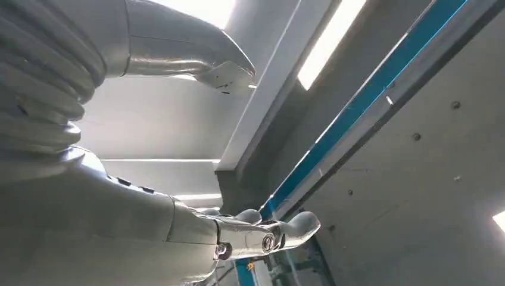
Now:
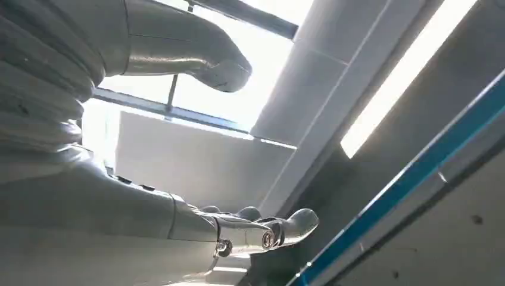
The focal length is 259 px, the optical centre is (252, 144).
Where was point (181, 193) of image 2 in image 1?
[145, 141]
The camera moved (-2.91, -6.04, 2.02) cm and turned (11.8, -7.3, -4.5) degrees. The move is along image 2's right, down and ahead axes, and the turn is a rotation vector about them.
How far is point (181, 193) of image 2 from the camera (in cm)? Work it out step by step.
In image 1: (145, 141)
Lens distortion: small
Corrected for the turn = (145, 141) rotated by (-11.8, 7.3, 4.5) degrees = (179, 187)
Disparity in y = 187 - 193 = -6 px, too small to triangulate
Depth by eye ≈ 241.3 cm
